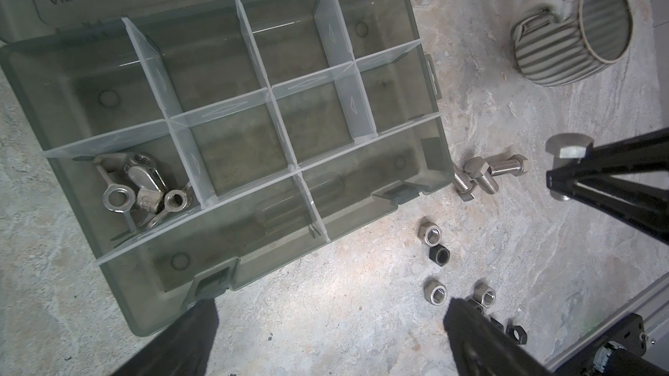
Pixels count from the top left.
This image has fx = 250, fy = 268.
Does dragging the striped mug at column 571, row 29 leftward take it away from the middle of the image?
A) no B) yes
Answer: A)
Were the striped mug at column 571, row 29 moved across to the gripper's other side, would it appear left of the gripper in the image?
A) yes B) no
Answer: A)
